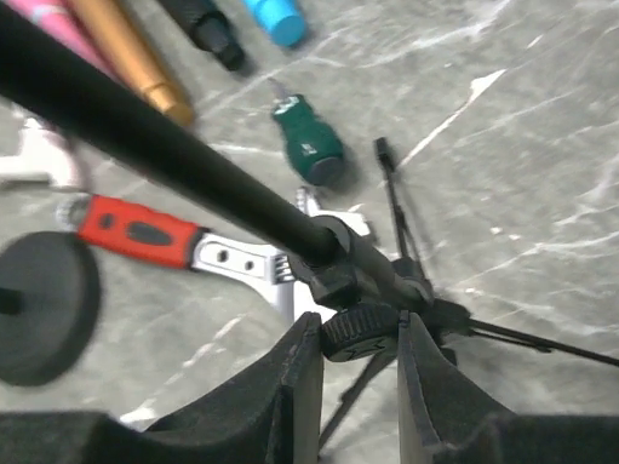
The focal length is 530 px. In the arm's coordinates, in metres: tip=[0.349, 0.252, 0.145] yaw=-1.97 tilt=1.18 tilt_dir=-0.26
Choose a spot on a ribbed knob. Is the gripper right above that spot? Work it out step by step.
Ribbed knob: at (357, 330)
Where the gripper would land: (361, 325)
Error right in the image: about 0.006 m
Error up in the image: about -0.005 m
Image right, in the arm's axes = (cos(yaw), sin(yaw)) = (cos(-1.97), sin(-1.97)) = (-0.389, -0.921)
Image up, in the arm's axes = (-sin(yaw), cos(yaw)) = (0.921, -0.389)
Move = error right * image right + error up * image up = 0.006 * (-0.389, -0.921) + (-0.005) * (0.921, -0.389) = (-0.007, -0.004) m
New position = tip + move = (0.349, 0.252) + (-0.007, -0.004) = (0.342, 0.248) m
Length of the move = sqrt((-0.007)^2 + (-0.004)^2) = 0.008 m
Lined up (within 0.02 m)? 0.008 < 0.02, so yes
